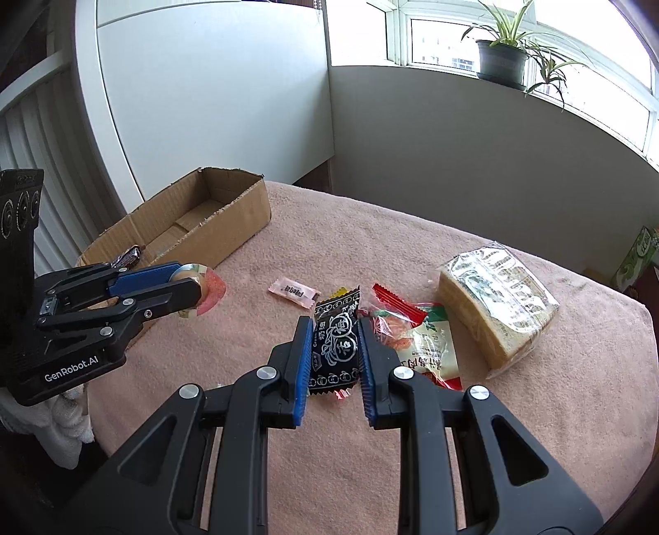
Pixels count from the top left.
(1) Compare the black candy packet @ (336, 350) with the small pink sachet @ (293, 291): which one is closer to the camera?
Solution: The black candy packet
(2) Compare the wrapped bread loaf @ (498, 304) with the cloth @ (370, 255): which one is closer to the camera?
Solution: The wrapped bread loaf
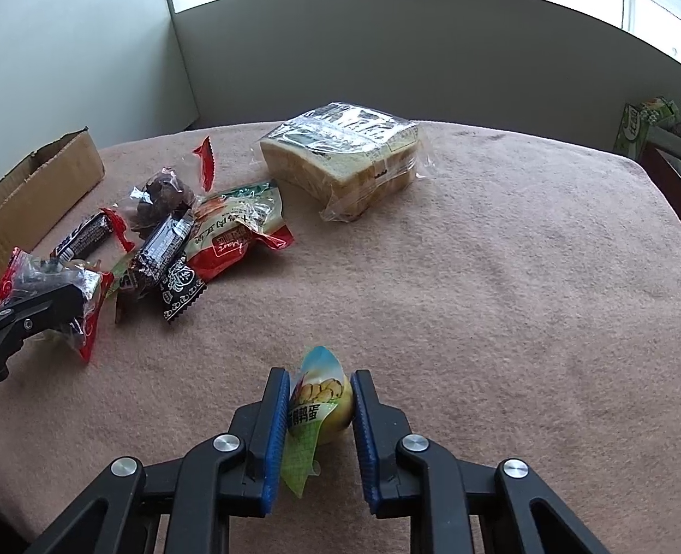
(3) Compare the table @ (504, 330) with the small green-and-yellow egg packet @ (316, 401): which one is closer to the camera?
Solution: The small green-and-yellow egg packet
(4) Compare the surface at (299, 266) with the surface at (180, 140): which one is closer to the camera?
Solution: The surface at (299, 266)
